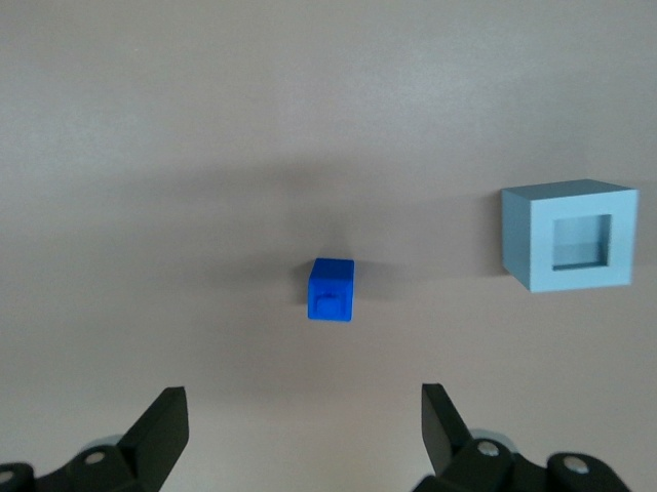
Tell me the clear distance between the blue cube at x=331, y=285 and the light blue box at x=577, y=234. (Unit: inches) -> 6.3
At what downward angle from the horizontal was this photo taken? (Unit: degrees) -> 73
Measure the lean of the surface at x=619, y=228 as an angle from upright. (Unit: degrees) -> 88
